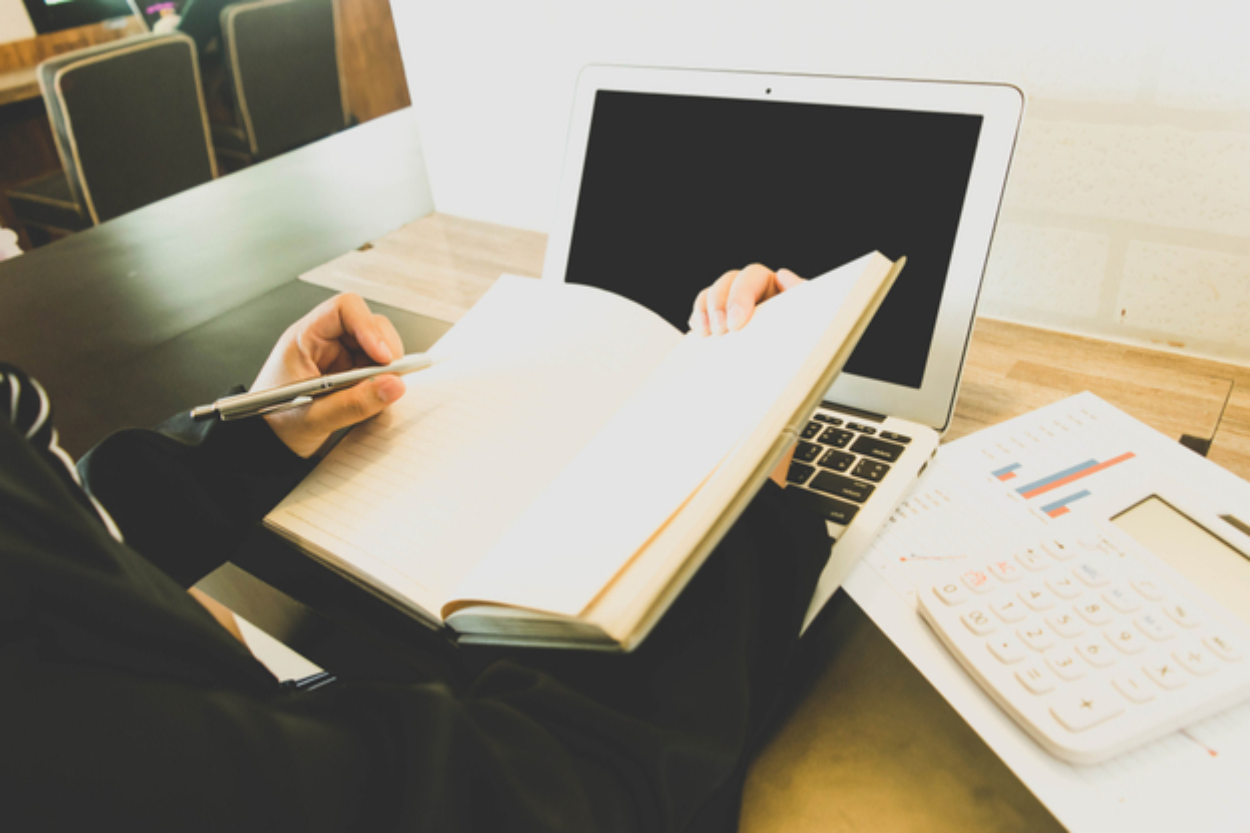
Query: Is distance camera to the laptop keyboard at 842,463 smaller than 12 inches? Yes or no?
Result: no
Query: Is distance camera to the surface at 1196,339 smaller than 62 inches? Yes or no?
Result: yes
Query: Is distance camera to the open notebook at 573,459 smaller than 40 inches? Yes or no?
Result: yes
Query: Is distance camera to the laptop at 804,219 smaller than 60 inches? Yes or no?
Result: yes
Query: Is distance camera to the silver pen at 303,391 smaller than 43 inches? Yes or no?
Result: yes
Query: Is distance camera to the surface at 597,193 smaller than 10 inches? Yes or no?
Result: no
